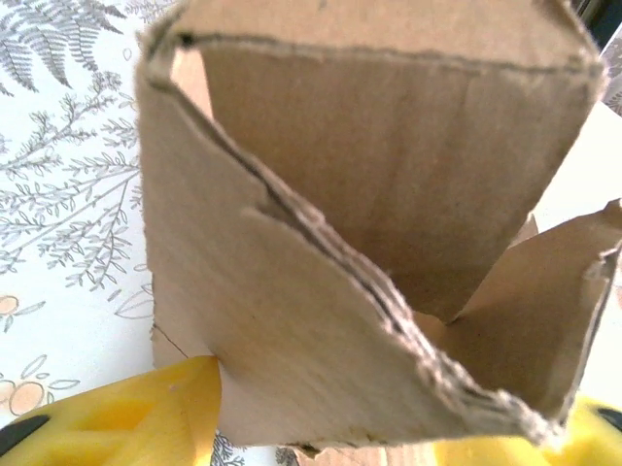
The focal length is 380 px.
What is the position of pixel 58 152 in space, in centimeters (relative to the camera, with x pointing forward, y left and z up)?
(21.1, 14.4, 4.5)

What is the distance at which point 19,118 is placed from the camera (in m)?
0.212

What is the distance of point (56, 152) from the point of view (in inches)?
8.28

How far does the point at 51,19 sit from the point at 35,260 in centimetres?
18.2

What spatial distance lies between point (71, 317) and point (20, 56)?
17.4 centimetres

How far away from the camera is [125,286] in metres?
0.188

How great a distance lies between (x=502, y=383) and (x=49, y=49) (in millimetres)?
307

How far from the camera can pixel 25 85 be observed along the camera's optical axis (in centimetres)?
22.4

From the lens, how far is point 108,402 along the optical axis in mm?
71

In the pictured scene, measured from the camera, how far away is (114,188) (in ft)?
0.695

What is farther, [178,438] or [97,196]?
[97,196]

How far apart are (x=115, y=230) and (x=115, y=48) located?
0.483 ft

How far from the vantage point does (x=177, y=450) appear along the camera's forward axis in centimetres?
6.6

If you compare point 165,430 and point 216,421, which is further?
point 216,421

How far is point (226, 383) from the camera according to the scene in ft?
0.339

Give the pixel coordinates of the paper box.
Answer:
(340, 194)

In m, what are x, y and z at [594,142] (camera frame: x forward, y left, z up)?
(0.465, -0.348, 0.114)

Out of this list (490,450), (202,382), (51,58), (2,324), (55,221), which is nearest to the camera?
(490,450)
